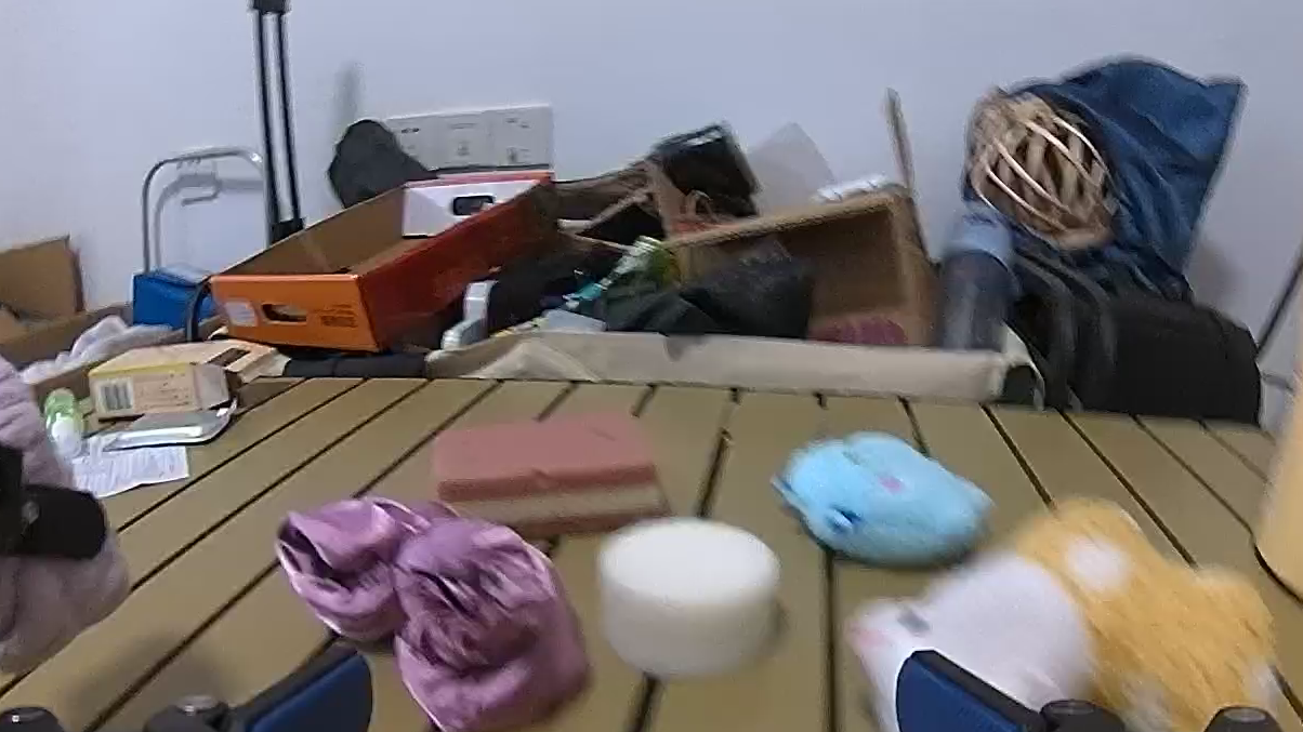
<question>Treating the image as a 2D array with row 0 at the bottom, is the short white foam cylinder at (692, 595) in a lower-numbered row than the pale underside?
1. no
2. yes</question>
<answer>2</answer>
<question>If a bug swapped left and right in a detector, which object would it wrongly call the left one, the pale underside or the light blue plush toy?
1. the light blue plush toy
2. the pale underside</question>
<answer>1</answer>
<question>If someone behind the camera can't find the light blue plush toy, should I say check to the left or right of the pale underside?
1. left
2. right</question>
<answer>2</answer>
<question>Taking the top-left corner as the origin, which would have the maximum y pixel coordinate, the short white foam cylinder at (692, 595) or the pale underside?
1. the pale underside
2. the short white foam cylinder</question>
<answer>2</answer>
